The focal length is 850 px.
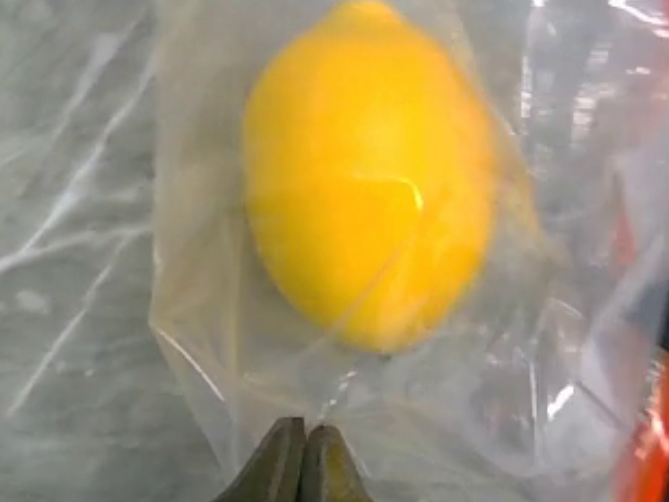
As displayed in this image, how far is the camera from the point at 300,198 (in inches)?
8.94

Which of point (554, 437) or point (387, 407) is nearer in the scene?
point (387, 407)

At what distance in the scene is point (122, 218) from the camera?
0.242 m

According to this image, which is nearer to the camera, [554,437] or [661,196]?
[554,437]

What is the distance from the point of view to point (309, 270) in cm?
23.0

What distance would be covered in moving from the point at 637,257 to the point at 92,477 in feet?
0.750

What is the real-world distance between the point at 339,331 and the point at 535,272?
0.109 m

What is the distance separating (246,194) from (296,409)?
0.070 m

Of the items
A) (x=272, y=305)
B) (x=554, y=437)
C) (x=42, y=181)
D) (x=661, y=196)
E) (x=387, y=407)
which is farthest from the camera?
(x=661, y=196)

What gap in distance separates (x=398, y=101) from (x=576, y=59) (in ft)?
0.458

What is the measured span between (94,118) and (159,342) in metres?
0.065

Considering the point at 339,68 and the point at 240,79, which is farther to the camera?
the point at 240,79

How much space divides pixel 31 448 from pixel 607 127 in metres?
0.250

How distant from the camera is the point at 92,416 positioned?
23.3cm

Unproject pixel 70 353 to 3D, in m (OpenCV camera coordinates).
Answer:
(-0.072, 0.028, 0.231)

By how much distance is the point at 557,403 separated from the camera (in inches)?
12.23

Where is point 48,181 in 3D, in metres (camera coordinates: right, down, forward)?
(-0.077, -0.018, 0.232)

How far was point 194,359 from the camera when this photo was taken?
0.248 meters

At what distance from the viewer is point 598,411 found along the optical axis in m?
0.316

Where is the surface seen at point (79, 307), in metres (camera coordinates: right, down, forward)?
(-0.070, 0.016, 0.233)

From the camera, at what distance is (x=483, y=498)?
303 mm

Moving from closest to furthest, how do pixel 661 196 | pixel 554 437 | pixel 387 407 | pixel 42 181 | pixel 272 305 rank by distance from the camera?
pixel 42 181 → pixel 272 305 → pixel 387 407 → pixel 554 437 → pixel 661 196

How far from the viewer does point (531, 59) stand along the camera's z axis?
329 millimetres
